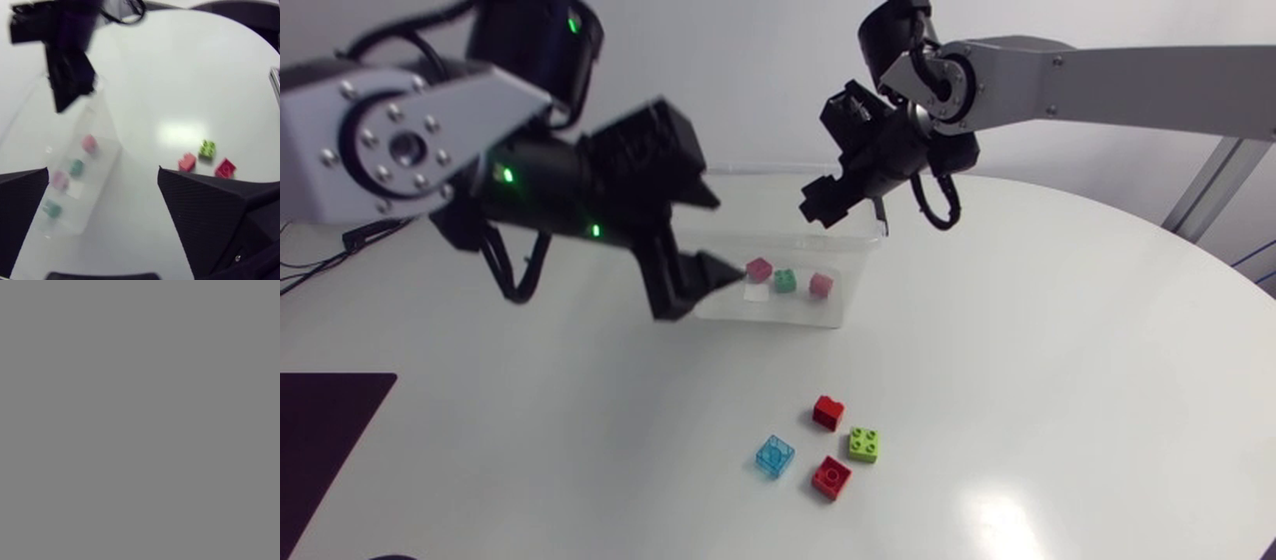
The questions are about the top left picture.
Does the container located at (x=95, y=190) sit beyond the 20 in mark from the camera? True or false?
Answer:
False
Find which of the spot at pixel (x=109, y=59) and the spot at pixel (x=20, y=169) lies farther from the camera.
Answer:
spot at pixel (x=109, y=59)
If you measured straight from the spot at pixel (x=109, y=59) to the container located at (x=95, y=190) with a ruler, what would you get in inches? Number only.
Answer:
18.9
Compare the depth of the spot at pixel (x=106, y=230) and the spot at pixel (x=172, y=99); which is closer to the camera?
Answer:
spot at pixel (x=106, y=230)
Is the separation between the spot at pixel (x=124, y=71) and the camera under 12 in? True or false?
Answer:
False
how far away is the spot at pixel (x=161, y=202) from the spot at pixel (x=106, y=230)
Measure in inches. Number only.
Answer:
4.7
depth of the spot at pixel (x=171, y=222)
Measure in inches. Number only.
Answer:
11.7
